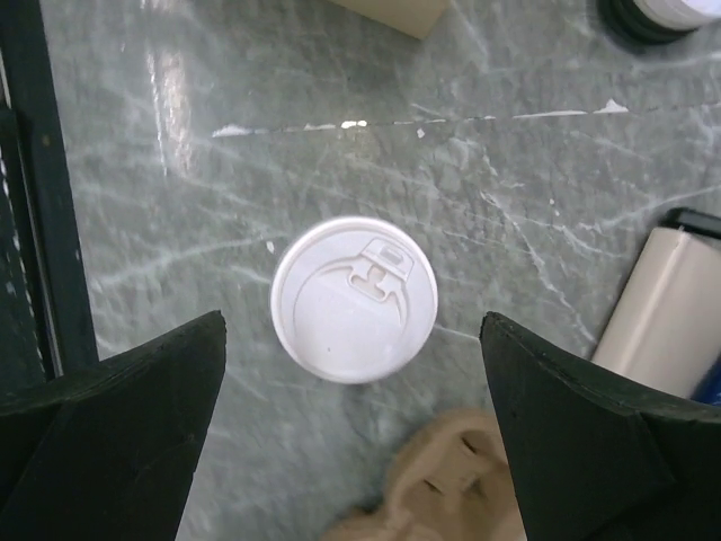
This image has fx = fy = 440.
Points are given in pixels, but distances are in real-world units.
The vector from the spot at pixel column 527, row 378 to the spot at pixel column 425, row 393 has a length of 0.269 m.
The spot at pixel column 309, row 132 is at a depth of 0.327 m.
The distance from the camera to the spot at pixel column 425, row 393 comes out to 0.364 m.
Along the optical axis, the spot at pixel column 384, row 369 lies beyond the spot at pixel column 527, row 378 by 0.127 m.
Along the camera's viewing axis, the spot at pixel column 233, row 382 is 0.341 m out.
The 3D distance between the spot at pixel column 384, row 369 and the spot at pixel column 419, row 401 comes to 0.146 m.
